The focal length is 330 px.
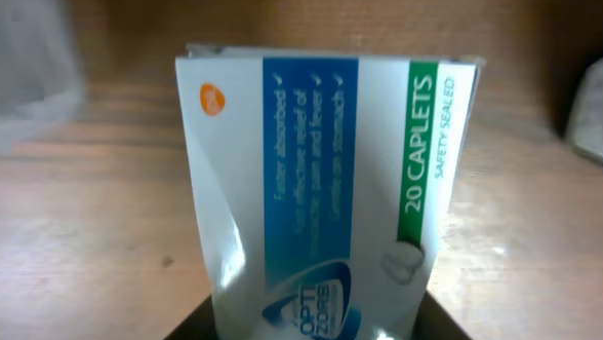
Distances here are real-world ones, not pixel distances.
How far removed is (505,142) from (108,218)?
0.196m

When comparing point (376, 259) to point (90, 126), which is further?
point (90, 126)

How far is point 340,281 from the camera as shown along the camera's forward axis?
6.2cm

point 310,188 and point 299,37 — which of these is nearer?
point 310,188

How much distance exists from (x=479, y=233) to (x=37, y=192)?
22.3 cm

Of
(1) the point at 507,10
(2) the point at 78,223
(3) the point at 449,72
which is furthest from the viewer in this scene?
(2) the point at 78,223

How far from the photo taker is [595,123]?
14.0 cm

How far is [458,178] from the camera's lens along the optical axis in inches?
6.22

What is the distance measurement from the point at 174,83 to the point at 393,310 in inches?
4.91

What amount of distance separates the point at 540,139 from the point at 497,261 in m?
0.068

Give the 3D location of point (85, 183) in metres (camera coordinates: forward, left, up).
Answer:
(0.161, 0.105, -0.007)

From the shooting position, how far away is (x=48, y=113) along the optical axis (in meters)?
0.149

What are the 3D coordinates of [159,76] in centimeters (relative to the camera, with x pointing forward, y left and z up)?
(14.2, 6.1, 4.0)

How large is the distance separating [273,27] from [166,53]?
46mm

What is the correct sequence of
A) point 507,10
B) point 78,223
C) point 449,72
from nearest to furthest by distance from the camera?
1. point 449,72
2. point 507,10
3. point 78,223

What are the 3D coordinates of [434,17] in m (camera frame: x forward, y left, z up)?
(0.133, -0.053, 0.061)

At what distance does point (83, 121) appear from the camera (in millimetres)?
150

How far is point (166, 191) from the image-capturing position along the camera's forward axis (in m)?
0.162

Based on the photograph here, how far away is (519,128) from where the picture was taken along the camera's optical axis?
14.9 cm

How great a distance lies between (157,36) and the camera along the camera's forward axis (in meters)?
0.136

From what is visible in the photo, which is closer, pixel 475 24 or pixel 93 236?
pixel 475 24

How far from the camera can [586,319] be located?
19.0cm

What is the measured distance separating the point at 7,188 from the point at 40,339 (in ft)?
0.331
